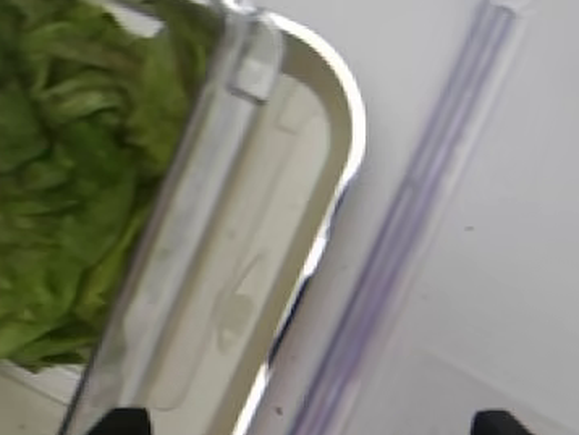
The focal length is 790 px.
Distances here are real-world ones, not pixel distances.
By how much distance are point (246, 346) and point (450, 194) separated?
0.251ft

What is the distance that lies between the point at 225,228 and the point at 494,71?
92mm

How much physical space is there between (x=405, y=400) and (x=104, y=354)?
94 millimetres

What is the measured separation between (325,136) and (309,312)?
0.175 ft

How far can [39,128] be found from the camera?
21.3 cm

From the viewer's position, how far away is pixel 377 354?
23.6 cm

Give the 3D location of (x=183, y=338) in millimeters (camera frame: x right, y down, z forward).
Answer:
(-33, 37, 242)

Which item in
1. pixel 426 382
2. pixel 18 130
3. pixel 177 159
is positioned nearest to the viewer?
pixel 177 159

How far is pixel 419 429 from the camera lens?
235 millimetres

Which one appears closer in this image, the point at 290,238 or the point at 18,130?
the point at 18,130

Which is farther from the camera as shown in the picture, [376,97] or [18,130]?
[376,97]

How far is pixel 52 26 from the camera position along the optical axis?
0.762 feet

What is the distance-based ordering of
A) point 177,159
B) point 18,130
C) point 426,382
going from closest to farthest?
1. point 177,159
2. point 18,130
3. point 426,382

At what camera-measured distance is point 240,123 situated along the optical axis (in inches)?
7.55

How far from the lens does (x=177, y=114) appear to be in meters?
0.205

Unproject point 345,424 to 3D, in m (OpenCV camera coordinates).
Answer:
(0.017, 0.063, 0.238)

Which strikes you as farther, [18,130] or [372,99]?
[372,99]

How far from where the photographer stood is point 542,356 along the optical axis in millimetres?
230

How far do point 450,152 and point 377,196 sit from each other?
0.082 ft

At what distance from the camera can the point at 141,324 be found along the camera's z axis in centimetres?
19.4

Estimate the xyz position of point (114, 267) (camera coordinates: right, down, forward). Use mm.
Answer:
(-48, 14, 219)

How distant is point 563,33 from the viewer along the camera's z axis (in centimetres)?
22.8

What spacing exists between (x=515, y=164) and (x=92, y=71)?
0.400 ft
